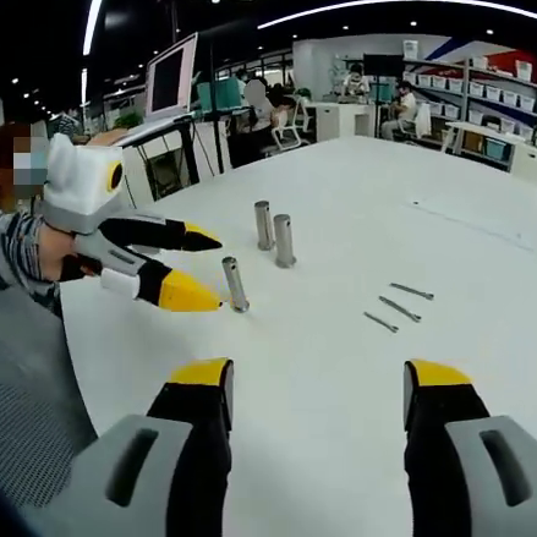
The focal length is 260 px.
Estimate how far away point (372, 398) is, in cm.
17.5
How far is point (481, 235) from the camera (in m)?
0.367
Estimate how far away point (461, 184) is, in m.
0.577
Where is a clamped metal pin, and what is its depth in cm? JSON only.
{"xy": [262, 207], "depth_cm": 31.7}
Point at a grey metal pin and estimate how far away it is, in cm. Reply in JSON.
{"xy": [390, 303], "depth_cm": 25.8}
